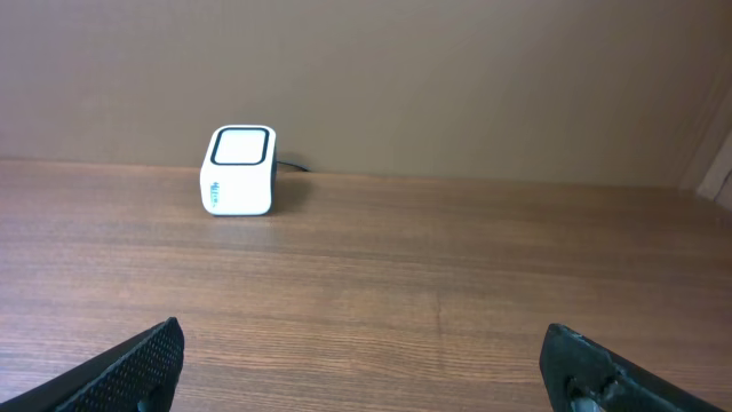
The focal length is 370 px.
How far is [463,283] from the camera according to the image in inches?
15.29

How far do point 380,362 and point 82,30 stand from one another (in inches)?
24.50

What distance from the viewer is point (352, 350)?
306 mm

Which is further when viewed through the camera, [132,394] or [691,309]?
[691,309]

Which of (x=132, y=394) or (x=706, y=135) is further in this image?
(x=706, y=135)

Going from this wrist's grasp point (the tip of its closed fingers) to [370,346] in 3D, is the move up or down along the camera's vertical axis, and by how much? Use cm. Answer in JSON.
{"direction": "down", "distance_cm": 8.4}

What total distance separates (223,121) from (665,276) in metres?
0.635

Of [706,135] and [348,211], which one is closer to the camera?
[348,211]

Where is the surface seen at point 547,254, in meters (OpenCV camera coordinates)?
(0.221, 0.060, 0.442)

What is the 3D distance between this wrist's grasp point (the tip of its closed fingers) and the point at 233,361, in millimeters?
240

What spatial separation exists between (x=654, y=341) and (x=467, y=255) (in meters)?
0.185

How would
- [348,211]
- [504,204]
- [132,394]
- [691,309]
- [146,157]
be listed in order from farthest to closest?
[146,157] > [504,204] > [348,211] > [691,309] > [132,394]

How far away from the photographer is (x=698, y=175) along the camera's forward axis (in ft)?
2.031

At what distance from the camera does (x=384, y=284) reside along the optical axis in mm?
383

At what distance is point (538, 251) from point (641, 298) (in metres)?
0.109

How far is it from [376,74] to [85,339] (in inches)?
18.59

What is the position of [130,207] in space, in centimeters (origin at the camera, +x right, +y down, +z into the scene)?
(-31.7, 0.4, 50.5)

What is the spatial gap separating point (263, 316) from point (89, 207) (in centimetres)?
34.0

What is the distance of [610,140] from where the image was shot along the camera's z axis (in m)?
0.597

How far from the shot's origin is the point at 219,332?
31.8cm

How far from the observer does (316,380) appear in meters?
0.281

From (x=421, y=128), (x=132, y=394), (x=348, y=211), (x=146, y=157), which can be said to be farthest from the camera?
(x=146, y=157)

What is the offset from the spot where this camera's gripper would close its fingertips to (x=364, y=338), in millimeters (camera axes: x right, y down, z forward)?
(2, 80, 224)

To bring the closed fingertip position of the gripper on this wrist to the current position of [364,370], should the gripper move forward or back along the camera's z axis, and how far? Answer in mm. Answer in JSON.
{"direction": "forward", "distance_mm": 195}

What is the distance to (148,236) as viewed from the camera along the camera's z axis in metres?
0.446

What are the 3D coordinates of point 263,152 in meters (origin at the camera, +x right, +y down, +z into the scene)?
(-0.135, -0.071, 0.505)

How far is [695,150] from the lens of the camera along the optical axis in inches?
23.60
